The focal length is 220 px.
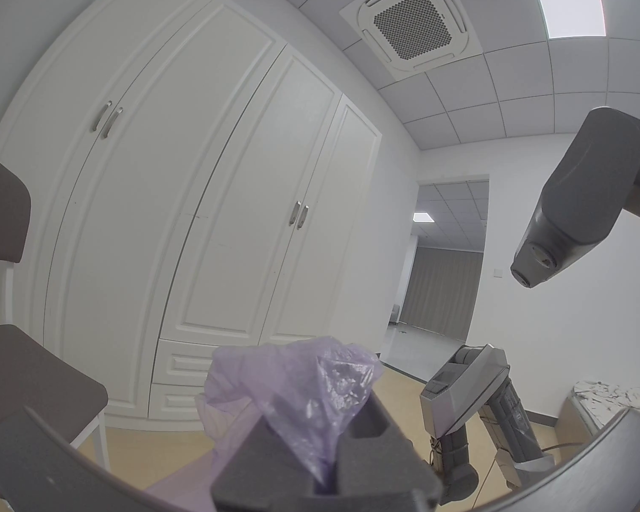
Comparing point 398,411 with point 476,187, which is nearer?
point 398,411

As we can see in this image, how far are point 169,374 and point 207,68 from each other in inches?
44.71

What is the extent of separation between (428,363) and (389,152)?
2.900 metres

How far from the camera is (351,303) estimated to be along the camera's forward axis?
2.116 m

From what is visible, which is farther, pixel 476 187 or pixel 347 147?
pixel 476 187

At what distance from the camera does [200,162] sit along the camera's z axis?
654 mm

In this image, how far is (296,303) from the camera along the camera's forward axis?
3.282 ft

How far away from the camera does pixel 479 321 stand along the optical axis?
1.842 metres

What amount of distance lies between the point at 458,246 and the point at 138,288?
6855 mm

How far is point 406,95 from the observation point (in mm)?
1958

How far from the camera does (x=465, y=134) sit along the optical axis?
2164 millimetres

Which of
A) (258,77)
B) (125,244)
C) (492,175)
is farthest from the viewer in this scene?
(492,175)

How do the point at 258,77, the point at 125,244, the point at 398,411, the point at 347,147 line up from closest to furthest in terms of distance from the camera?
the point at 125,244, the point at 258,77, the point at 347,147, the point at 398,411

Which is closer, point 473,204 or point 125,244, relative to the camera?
point 125,244

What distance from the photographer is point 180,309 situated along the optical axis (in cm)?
67.9

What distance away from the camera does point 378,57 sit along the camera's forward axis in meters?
1.595

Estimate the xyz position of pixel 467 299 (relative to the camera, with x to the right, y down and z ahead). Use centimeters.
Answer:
(353.6, 109.8, 463.5)

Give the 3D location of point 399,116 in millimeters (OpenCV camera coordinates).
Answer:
(994, -1734, 2331)

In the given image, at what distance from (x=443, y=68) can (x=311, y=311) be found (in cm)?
235.4

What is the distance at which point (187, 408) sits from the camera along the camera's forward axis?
0.708m

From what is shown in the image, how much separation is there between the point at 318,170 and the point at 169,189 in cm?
64.2

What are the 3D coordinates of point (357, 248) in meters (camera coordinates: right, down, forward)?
(0.351, -0.071, 2.054)

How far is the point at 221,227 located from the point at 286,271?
1.100ft
